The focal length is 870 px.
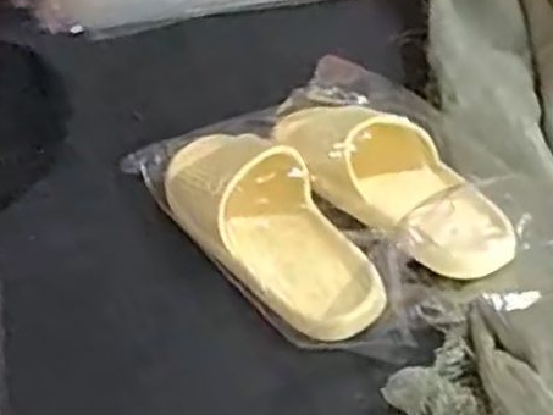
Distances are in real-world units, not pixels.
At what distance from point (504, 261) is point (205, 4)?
0.484 metres

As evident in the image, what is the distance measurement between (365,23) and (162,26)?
0.226 meters

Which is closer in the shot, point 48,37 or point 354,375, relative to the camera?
point 354,375

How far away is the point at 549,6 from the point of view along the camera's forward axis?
941 mm

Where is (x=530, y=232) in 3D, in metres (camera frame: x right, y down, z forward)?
(0.191, 0.020, 0.677)

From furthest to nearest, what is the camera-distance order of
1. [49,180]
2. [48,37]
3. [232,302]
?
[48,37] → [49,180] → [232,302]

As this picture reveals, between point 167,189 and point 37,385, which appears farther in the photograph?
point 167,189

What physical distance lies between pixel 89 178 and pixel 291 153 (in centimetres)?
18.8

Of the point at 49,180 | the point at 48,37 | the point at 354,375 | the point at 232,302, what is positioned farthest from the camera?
the point at 48,37

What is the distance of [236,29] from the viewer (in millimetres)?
997

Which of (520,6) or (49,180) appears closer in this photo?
(49,180)

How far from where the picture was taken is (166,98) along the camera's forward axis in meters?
0.988

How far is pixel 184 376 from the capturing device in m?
0.657

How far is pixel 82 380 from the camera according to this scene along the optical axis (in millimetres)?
655

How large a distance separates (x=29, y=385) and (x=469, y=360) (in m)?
0.328

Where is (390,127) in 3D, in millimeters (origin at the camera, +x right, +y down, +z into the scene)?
(94, -66, 744)

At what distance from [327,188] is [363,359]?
15.2 cm

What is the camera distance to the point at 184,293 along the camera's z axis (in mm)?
704

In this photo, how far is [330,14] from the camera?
1.002 m

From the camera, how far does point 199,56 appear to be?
3.252 feet

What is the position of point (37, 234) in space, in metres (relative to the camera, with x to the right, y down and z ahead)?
(-0.206, 0.023, 0.735)

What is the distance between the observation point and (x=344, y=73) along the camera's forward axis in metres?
0.818

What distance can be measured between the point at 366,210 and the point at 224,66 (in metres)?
0.348
